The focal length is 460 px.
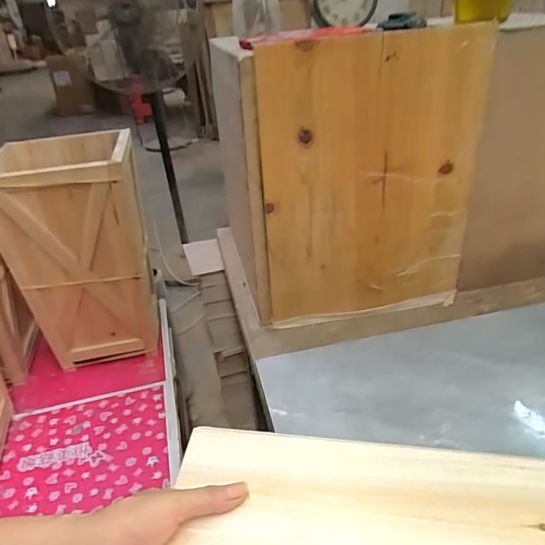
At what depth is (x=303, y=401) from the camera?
53.0 centimetres

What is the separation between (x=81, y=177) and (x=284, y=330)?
1.440ft

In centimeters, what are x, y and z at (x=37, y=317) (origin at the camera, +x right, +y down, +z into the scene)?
(-47.1, 9.0, 91.6)

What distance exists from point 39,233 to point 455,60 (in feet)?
2.34

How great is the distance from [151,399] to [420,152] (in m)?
0.68

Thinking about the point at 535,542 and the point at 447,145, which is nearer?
the point at 535,542

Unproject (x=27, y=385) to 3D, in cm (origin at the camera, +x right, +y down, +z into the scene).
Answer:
(-51.1, 23.5, 95.3)

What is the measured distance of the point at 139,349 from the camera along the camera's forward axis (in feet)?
3.29

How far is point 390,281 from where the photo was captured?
0.67m

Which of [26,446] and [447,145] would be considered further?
[26,446]

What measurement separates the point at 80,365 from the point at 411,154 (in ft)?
2.62

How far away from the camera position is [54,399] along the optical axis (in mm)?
950

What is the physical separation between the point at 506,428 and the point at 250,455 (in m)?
0.27

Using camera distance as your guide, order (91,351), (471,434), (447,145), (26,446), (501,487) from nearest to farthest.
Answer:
(501,487) → (471,434) → (447,145) → (26,446) → (91,351)

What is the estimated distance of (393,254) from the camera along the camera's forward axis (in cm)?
64.6

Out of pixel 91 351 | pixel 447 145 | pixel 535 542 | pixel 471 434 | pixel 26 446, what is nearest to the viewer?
pixel 535 542

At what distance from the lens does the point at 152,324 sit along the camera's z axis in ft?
3.21

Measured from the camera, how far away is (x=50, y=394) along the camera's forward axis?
3.124ft

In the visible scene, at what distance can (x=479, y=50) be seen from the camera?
532mm

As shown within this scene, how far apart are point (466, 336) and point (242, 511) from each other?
38.9 centimetres

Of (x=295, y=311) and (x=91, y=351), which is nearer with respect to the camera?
(x=295, y=311)

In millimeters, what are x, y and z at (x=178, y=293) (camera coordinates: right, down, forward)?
(-411, 91, 1991)

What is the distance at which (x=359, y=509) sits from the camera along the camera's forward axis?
0.38m
